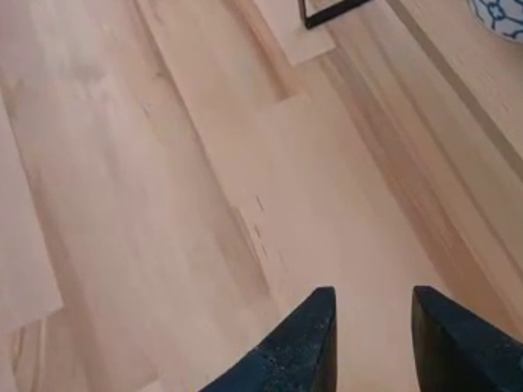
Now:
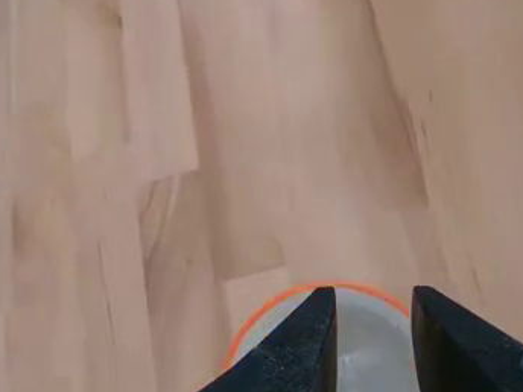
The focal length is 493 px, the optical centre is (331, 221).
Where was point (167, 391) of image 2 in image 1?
out of view
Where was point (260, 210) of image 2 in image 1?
[126, 333]
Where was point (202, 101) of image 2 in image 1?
[57, 242]
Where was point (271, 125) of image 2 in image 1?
[124, 253]
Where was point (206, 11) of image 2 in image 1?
[47, 157]
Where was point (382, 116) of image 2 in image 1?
[220, 225]
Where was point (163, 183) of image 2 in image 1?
[31, 327]
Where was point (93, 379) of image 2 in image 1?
out of view
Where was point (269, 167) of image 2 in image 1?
[129, 292]
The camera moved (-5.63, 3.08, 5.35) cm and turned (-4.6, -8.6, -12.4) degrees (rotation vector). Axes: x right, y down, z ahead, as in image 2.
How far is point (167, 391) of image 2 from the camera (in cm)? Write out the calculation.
In image 1: out of view, so can't triangulate
Depth: about 29.0 cm
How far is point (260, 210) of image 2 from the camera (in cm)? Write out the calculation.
In image 1: (126, 333)
Lens distortion: small
With the camera's turn undone = (126, 333) rotated by (4.6, 8.6, 12.4) degrees = (196, 252)
Shift in x = 196 - 260 = -64 px
Pixels from centre = 196 - 331 = -135 px
Depth = (focal length * move right - pixels from centre * move ahead) / shift = (493 * (-5.63) - (-135) * 5.35) / (-64) = (-2775.59 - (-722.25)) / (-64) = -2053.34 / (-64) = 32.1 cm
